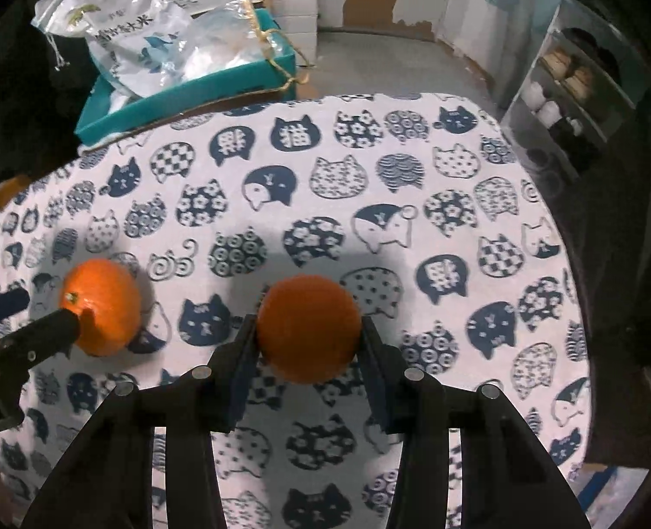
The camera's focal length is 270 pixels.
For the small round orange mandarin at (308,327) versus the spot at (516,214), closer to the camera is the small round orange mandarin at (308,327).
The estimated distance from the small round orange mandarin at (308,327) to the spot at (130,114) is 378 mm.
The depth gap between the spot at (152,294) and the farther spot at (358,144) is 36 mm.
The distance separating the spot at (280,391) and the spot at (358,144) is roughly 184 mm.
Checking the spot at (280,391) against the spot at (110,117), the farther from the camera turns out to be the spot at (110,117).
Ranking the spot at (240,430) and the spot at (130,114) by depth, the farther comes out as the spot at (130,114).
